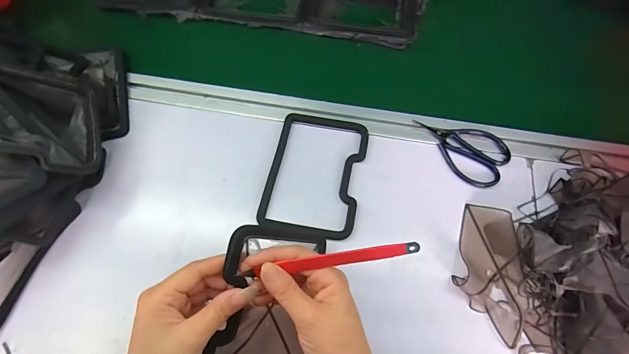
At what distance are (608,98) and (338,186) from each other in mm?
601

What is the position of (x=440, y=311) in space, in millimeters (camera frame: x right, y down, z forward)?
(126, 134, 338)

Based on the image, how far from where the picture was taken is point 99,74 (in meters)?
0.452

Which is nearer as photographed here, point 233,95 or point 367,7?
point 233,95

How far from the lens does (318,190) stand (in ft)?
1.259

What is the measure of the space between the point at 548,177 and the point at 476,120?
518 mm

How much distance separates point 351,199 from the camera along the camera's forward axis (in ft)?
1.250

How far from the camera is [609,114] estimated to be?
0.636m

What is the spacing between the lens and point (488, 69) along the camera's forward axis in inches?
32.61

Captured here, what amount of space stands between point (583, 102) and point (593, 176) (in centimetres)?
41.3

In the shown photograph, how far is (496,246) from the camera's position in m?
0.360

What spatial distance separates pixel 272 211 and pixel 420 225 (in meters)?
0.163

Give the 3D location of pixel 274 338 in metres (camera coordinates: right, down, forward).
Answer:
(-0.036, 0.144, 0.302)

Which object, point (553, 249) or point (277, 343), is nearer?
point (277, 343)

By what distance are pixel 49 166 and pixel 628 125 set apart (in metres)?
0.861

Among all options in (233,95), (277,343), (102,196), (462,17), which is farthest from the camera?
(462,17)

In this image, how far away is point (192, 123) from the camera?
1.388 ft

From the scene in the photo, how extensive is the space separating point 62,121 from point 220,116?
163mm

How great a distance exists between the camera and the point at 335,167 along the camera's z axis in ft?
1.297

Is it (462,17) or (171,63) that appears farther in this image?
(462,17)

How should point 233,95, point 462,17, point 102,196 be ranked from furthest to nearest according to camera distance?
point 462,17
point 233,95
point 102,196

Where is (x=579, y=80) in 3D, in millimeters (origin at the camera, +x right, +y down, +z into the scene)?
(534, -194, 683)

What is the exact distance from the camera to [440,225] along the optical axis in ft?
1.227
